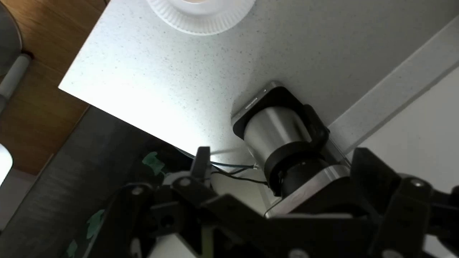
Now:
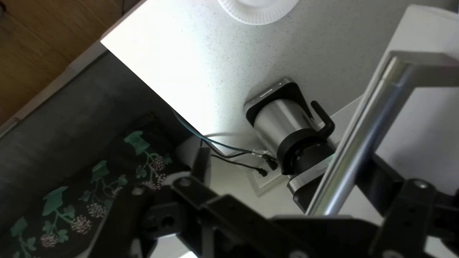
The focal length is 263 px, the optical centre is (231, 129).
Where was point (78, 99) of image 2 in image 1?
[92, 130]
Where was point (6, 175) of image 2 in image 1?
[52, 204]
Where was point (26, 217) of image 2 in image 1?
[76, 240]
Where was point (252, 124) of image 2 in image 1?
[243, 139]
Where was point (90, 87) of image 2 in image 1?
[100, 118]
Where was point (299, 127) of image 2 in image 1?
[289, 139]
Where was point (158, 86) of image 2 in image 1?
[131, 118]
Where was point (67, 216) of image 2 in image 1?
hidden
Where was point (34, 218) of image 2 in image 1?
[81, 241]
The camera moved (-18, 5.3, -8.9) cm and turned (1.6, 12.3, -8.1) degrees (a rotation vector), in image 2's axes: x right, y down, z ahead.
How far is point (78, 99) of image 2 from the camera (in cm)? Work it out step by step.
Same point in image 1: (92, 130)
Lens distortion: small
Corrected for the turn = (92, 130) rotated by (-1.6, -12.3, 8.1) degrees = (10, 111)
Shift in x = 10 − 78 = -68 px
Pixels from centre = 10 − 231 = -221 px
Depth = (focal length × move right − pixels from centre × move ahead) ÷ shift = (263 × (-18) − (-221) × (-8.9)) ÷ (-68) = (-4734 − 1966.9) ÷ (-68) = -6700.9 ÷ (-68) = 98.5 cm
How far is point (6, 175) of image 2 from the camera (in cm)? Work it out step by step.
Same point in image 1: (52, 204)
Lens distortion: small
Corrected for the turn = (52, 204) rotated by (-1.6, -12.3, 8.1) degrees = (-61, 192)
Shift in x = -61 − 6 = -67 px
Pixels from centre = -61 − 231 = -292 px
Depth = (focal length × move right − pixels from centre × move ahead) ÷ shift = (263 × (-18) − (-292) × (-8.9)) ÷ (-67) = (-4734 − 2598.8) ÷ (-67) = -7332.8 ÷ (-67) = 109.4 cm
